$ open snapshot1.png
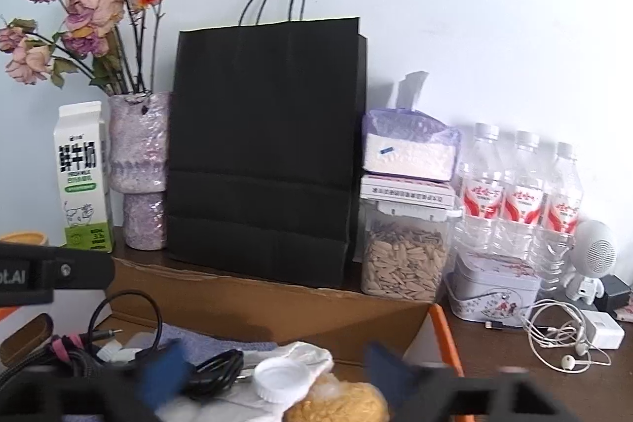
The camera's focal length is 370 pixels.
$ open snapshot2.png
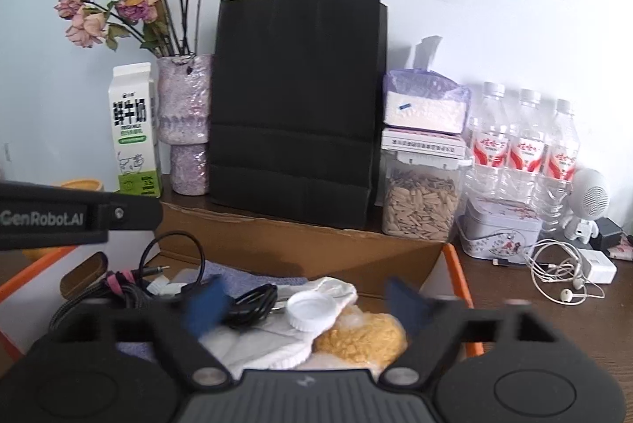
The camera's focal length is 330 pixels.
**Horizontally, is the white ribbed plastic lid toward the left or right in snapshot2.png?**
Right

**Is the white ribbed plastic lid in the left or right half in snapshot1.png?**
Right

